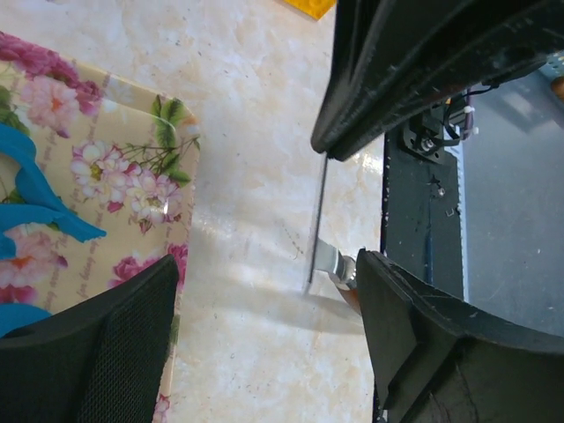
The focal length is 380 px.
For this image, is the surface at column 314, row 117 less than 46 cm away from the camera? Write 1 for yes and 0 for no.
Answer:
1
How far does the surface at column 178, row 249 lie from the point of view of this shot, in centimetres? Tell me briefly.
Answer:
Roughly 23.1 cm.
Checking: how far is the surface at column 347, row 374 from my camera right now, in centimetres? Tell me briefly.
Answer:
Depth: 30.2 cm.
Checking: how far is the surface at column 294, row 138 from my camera right now, in centimetres? Answer in a sentence.
Answer:
The camera is 32.5 cm from the surface at column 294, row 138.
6 cm — is the surface at column 115, row 387 closer than that to the camera? Write 1 for yes and 0 for no.
Answer:
0
What is the depth value of the surface at column 278, row 152, in centimetres? Tell me briefly.
Answer:
31.1 cm.
